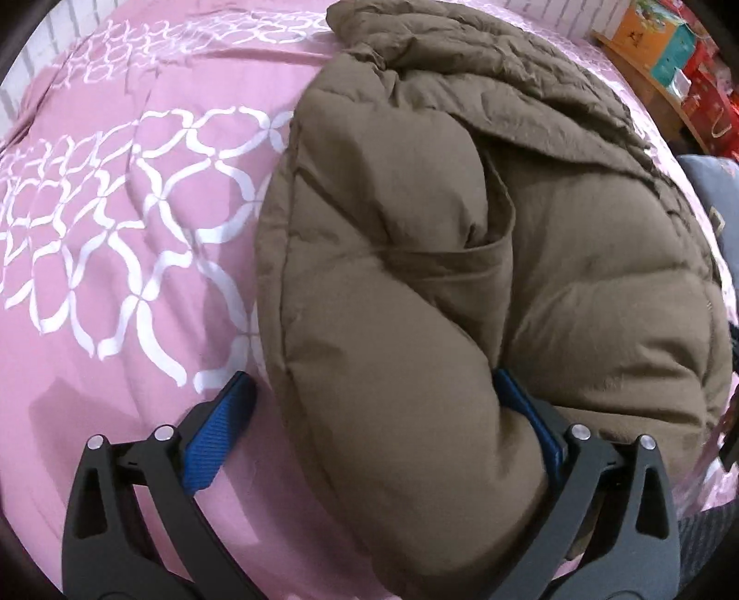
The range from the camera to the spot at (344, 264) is 98 mm.
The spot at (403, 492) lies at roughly 60 mm from the camera.
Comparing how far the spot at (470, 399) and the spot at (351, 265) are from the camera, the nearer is the spot at (470, 399).
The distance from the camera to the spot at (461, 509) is 53 mm.
